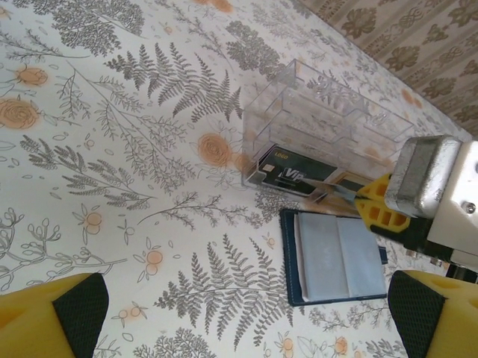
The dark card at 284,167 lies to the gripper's right.
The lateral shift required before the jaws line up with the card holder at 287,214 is fifty millimetres right.
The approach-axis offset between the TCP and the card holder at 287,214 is two hundred twelve millimetres.
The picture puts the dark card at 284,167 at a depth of three hundred fourteen millimetres.
